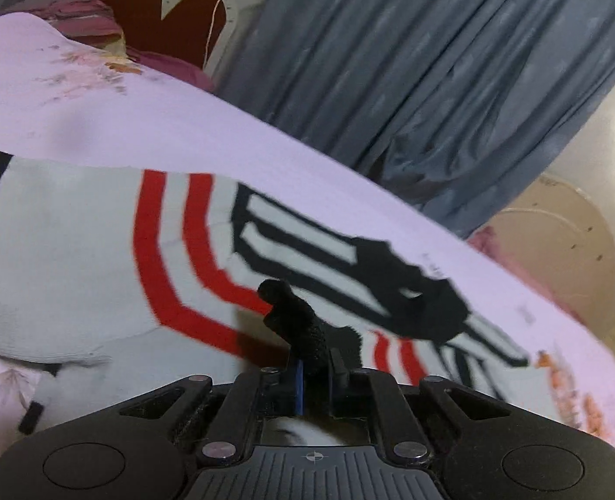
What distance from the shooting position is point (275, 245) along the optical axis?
0.836 ft

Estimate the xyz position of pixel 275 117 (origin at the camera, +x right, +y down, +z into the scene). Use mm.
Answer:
(-147, -601, 1390)

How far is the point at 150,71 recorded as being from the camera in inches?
15.77

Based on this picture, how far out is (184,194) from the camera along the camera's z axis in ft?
0.773

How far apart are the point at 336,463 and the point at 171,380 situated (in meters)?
0.113

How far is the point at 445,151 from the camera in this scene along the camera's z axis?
4.206ft

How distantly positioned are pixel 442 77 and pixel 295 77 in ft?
2.057

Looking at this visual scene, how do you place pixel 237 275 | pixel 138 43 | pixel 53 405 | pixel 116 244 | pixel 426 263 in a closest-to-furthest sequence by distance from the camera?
pixel 53 405, pixel 116 244, pixel 237 275, pixel 426 263, pixel 138 43

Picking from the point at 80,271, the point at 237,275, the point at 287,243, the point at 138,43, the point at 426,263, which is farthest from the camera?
the point at 138,43

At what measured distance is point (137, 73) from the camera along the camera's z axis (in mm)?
377

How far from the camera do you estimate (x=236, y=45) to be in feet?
4.098

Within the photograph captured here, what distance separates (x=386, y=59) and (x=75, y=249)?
137.2 centimetres

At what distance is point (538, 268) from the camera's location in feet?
5.207

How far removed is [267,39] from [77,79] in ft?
3.731

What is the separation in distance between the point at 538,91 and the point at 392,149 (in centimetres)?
74.9

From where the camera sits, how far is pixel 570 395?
0.342 metres

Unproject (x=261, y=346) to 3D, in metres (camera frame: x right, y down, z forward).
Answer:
(-0.027, 0.056, 0.184)

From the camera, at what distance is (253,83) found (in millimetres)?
1311

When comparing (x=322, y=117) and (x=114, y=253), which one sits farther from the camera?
(x=322, y=117)

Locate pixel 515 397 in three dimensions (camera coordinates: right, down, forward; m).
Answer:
(0.212, 0.146, 0.256)

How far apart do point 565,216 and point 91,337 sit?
201.3 centimetres

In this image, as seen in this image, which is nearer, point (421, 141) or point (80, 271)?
point (80, 271)
